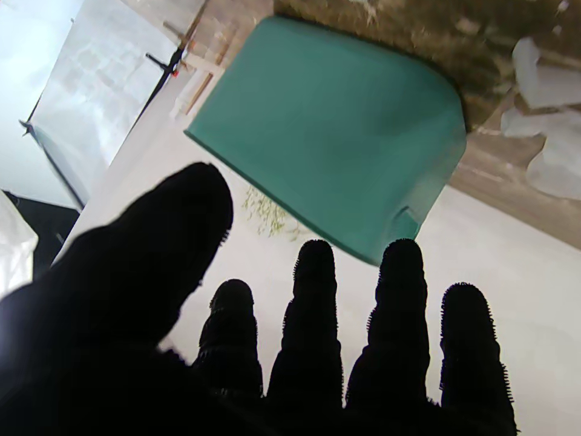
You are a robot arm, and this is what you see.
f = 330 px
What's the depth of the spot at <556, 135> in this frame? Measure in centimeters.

20.3 cm

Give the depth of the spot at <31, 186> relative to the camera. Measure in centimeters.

246.4 cm

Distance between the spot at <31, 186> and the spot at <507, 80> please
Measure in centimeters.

308.1 cm

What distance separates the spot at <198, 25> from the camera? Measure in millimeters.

500 mm

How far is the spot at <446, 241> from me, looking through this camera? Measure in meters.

0.546 m

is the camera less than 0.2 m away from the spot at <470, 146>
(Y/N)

N

